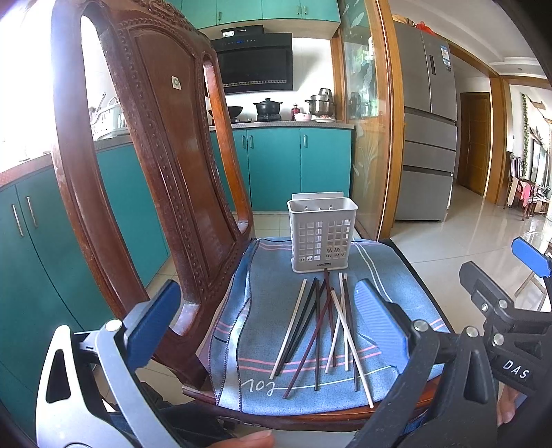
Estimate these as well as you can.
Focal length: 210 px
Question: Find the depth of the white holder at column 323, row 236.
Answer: 45.0 cm

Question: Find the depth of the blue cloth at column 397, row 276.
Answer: 41.5 cm

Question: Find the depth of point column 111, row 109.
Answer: 70.0 cm

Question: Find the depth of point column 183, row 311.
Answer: 27.5 cm

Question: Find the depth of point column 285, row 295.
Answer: 42.6 cm

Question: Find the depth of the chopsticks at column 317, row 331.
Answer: 31.8 cm

